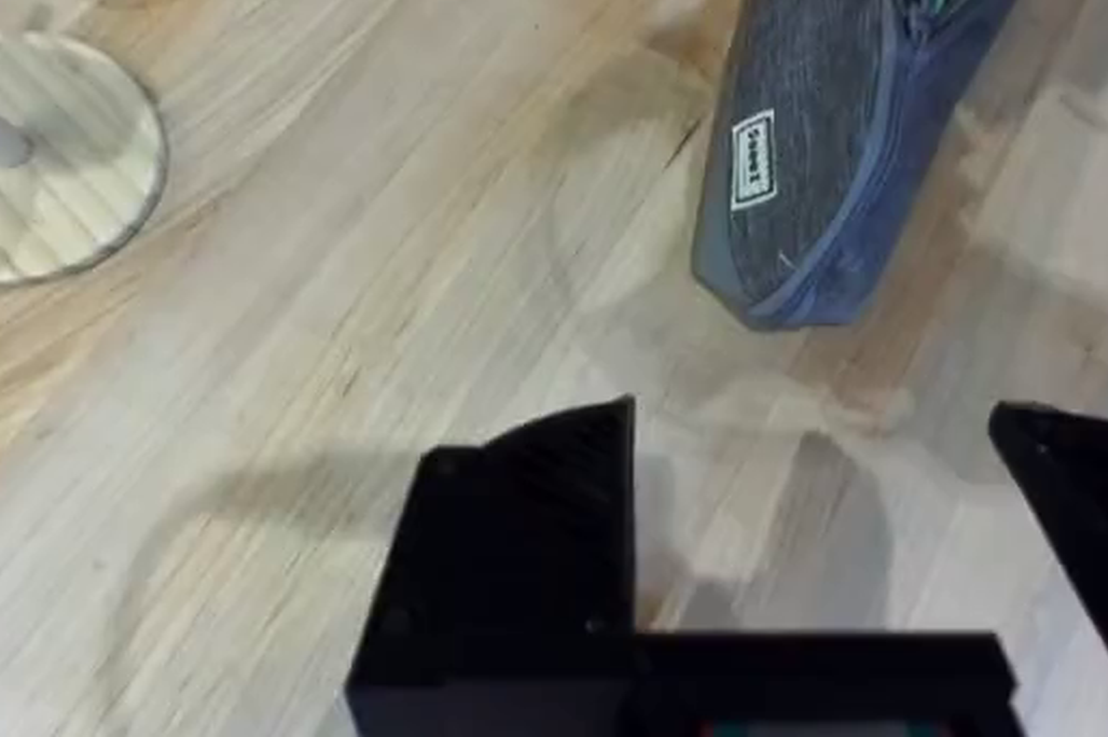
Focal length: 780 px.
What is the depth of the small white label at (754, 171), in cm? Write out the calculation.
True span ≈ 3.8 cm
Edge pixels: (754, 115), (754, 205)
Span in the image = 205 − 115 = 90 px
Depth = focal length × true span / span in the image = 780 × 3.8 / 90 = 32.9 cm
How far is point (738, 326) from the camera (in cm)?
33.6
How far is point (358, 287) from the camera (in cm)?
30.9
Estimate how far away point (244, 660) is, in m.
0.27
